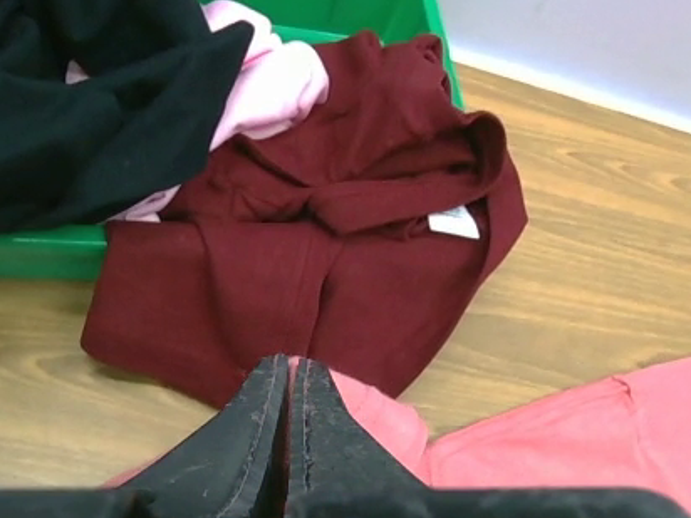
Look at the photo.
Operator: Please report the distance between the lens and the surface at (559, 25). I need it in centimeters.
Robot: 51.5 centimeters.
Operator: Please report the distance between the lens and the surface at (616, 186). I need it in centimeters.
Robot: 51.0 centimeters.
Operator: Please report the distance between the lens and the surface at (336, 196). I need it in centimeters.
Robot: 32.0 centimeters.
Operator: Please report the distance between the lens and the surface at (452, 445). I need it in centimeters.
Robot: 35.6 centimeters.
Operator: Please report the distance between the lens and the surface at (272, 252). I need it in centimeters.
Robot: 31.1 centimeters.
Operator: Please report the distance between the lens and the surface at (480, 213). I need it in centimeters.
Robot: 35.1 centimeters.
